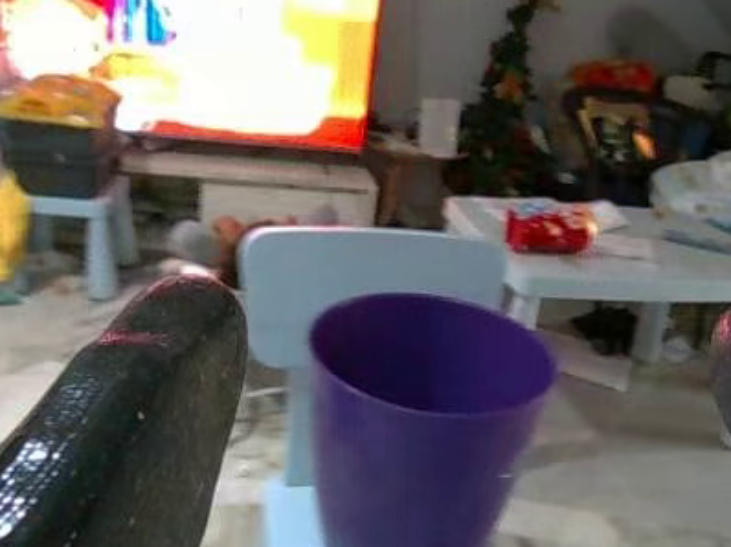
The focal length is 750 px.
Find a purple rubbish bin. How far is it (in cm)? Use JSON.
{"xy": [428, 384], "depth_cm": 94.3}
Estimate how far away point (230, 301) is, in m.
0.10
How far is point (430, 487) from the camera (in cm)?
78.5
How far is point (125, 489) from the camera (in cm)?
6.4
